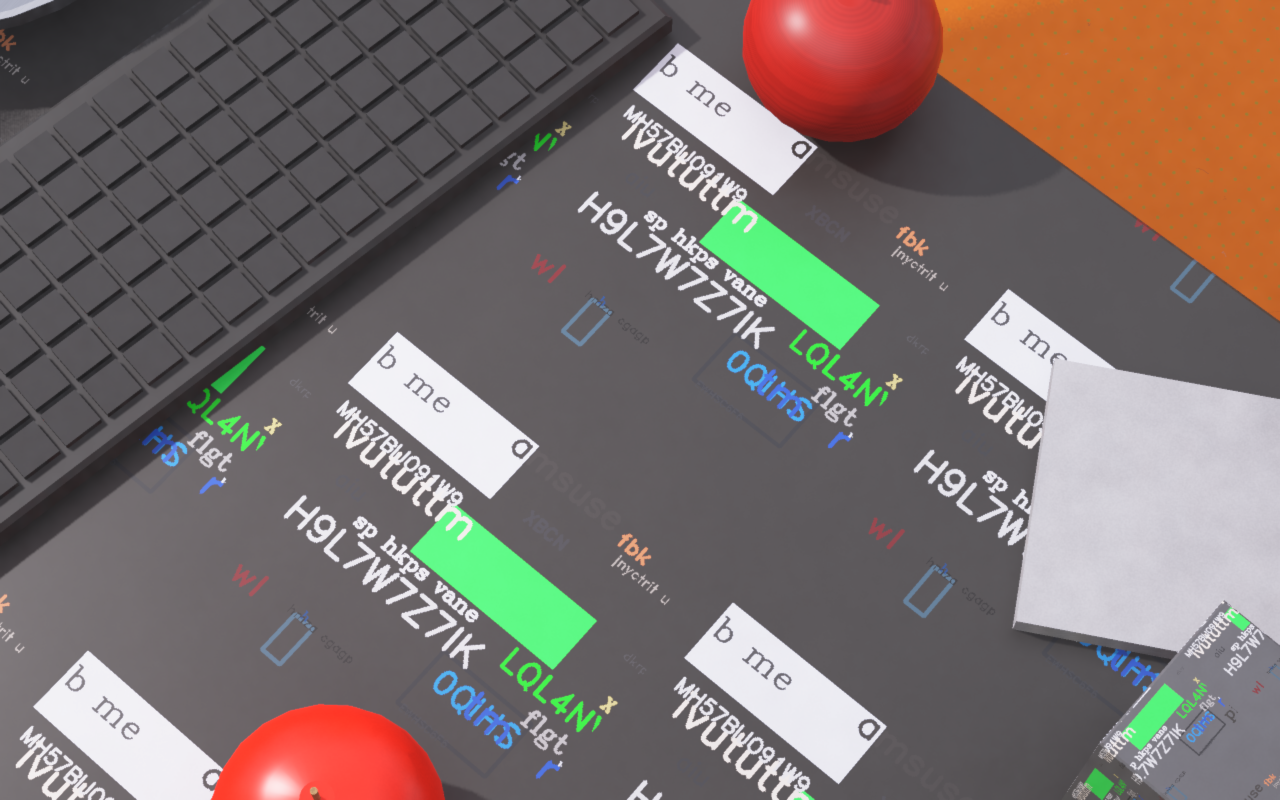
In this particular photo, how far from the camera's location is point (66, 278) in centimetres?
99.1

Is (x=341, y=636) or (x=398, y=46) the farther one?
(x=398, y=46)

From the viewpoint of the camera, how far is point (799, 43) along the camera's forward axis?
0.976 metres

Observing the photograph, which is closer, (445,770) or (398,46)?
(445,770)

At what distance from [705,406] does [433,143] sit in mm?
148

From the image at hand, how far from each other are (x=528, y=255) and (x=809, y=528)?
155 mm

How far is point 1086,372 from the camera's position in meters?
0.985

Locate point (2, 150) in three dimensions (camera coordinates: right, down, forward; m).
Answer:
(-0.248, -0.097, 1.012)

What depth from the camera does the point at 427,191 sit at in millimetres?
1007

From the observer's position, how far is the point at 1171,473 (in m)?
0.969

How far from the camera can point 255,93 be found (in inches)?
40.11

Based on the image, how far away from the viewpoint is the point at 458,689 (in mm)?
946

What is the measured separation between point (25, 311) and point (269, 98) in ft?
0.414

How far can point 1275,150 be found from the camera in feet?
6.840

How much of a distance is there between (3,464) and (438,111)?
0.216 meters

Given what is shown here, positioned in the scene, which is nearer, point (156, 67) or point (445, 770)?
point (445, 770)

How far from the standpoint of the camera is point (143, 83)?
1021mm

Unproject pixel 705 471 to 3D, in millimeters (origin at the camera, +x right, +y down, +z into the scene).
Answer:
(25, 27, 979)

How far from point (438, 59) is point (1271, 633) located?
1.272 ft

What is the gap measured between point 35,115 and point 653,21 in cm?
24.8

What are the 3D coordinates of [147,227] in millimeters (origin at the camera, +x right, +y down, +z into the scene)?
(-188, -66, 997)
